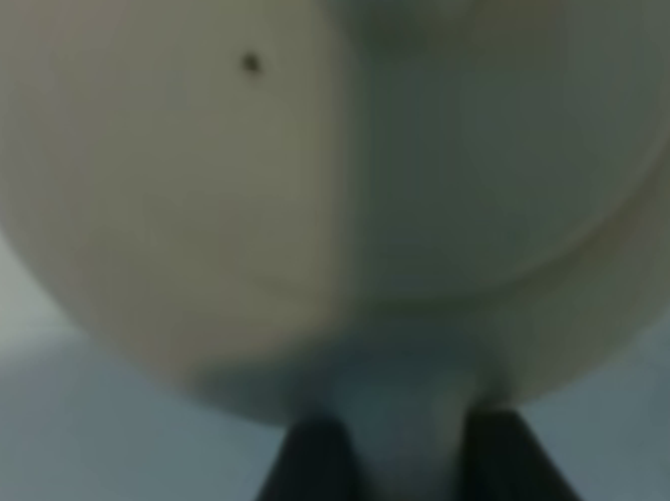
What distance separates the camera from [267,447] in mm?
175

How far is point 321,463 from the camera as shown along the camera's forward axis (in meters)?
0.11

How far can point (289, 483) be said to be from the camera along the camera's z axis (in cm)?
10.3

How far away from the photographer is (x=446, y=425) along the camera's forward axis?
115mm

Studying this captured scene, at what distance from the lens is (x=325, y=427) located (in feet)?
0.38

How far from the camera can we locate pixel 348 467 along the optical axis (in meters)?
0.11

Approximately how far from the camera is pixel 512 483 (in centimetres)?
10.0

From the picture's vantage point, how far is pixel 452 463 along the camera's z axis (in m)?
0.11
